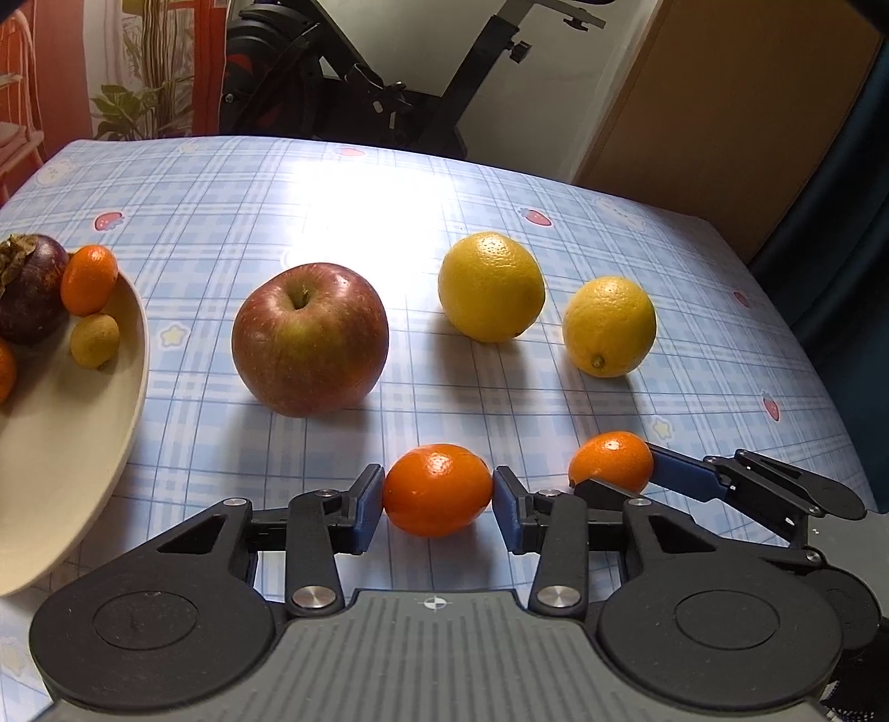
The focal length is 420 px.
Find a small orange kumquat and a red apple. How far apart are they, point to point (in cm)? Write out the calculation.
Small orange kumquat: at (438, 489), depth ≈ 13.1 cm
Red apple: at (309, 339), depth ≈ 13.6 cm
Difference in the image plane ≈ 6.6 cm
Depth difference = 13.6 - 13.1 = 0.5 cm
Total distance = √(difference in the image plane² + depth difference²) = √(6.6² + 0.5²) = 6.6 cm
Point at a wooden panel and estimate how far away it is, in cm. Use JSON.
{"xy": [722, 111], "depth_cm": 38.7}
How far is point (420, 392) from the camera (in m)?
0.201
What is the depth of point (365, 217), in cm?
27.4
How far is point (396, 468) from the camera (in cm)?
14.0
